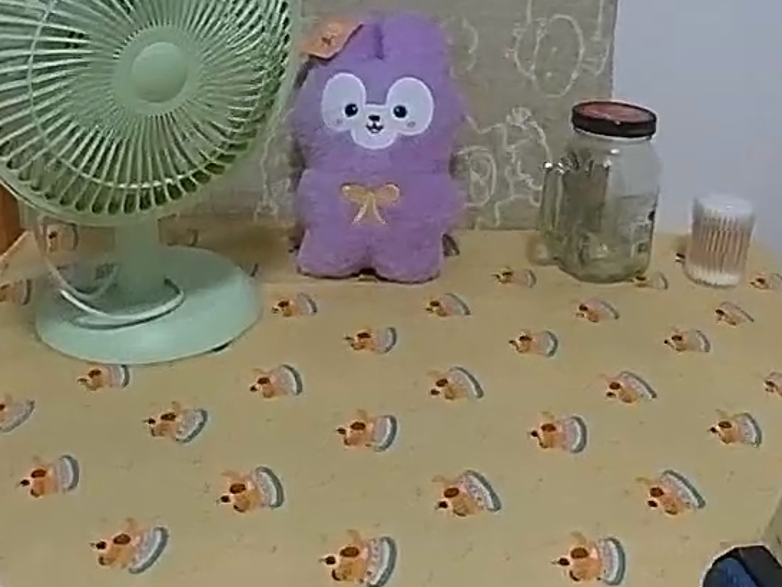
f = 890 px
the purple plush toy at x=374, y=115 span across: 12.6 cm
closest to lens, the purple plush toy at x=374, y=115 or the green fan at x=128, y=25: the green fan
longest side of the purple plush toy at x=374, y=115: 22.2 cm
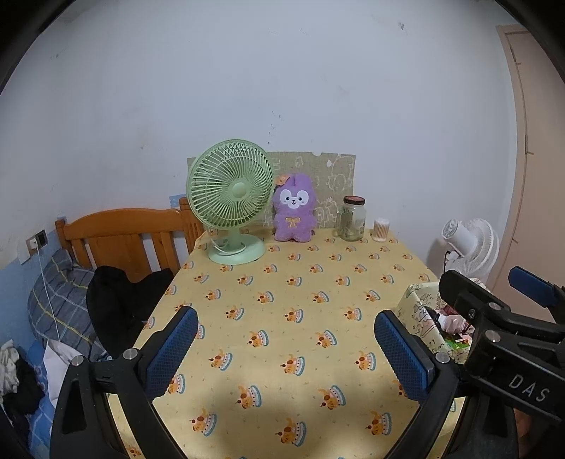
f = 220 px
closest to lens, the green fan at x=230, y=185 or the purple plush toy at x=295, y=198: the green fan
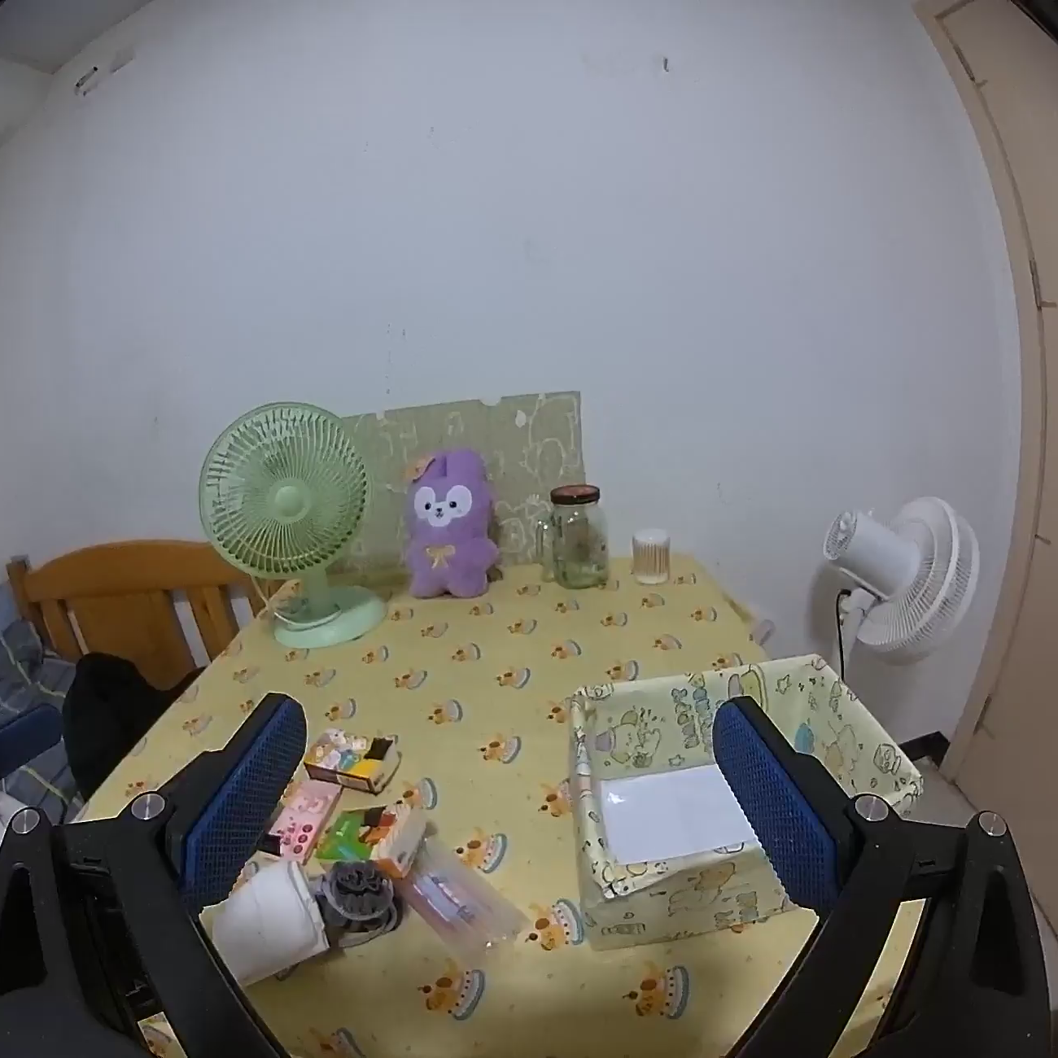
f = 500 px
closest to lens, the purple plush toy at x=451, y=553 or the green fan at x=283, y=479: the green fan
